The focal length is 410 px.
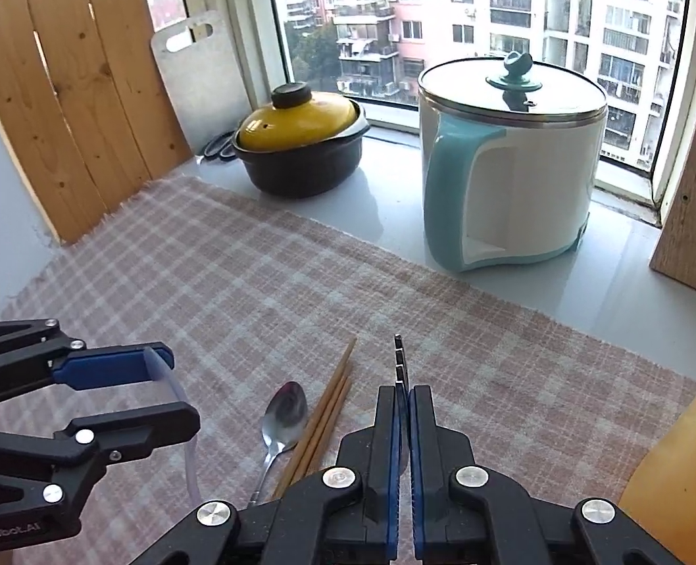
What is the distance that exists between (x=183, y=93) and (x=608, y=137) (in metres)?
0.63

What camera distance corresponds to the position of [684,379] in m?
0.23

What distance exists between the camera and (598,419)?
0.751 feet

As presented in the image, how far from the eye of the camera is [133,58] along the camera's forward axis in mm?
485

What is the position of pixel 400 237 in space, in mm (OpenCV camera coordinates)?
(52, -45, 401)

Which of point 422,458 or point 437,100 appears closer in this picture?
point 422,458

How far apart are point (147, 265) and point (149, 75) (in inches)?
12.51

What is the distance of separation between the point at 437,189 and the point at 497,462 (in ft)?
0.62

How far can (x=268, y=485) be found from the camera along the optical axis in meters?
0.24

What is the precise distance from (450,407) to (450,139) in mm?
185

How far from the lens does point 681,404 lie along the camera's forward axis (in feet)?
0.70

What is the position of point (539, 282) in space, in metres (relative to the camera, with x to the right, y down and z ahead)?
(0.167, -0.001, 0.328)

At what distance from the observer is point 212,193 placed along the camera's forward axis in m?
0.53

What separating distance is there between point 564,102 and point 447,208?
0.424 feet

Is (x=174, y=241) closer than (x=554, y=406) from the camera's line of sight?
No

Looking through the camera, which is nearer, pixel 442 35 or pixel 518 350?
pixel 518 350

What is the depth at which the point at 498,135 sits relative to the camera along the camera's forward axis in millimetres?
251

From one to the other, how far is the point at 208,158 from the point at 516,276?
0.52 m

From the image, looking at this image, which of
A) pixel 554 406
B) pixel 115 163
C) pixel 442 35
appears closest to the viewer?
pixel 554 406

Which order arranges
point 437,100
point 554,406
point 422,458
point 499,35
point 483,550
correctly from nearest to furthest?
point 483,550 → point 422,458 → point 554,406 → point 437,100 → point 499,35

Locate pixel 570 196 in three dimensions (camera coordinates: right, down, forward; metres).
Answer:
(0.178, -0.072, 0.289)

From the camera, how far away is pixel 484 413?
0.25m

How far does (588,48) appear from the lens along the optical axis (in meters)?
0.34
